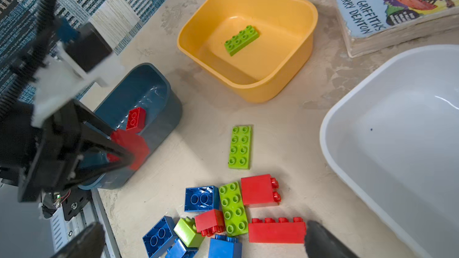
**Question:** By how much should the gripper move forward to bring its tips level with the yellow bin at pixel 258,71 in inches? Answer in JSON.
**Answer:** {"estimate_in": 12.5}

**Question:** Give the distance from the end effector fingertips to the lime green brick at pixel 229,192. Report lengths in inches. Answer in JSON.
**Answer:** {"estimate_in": 8.3}

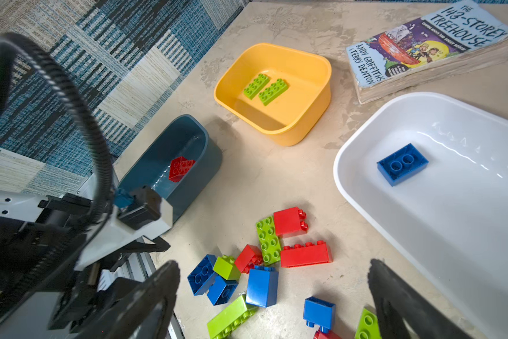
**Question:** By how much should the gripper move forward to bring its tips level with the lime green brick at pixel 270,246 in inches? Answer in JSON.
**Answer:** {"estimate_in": 6.1}

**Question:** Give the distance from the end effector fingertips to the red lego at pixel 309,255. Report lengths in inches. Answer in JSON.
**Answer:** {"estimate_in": 7.1}

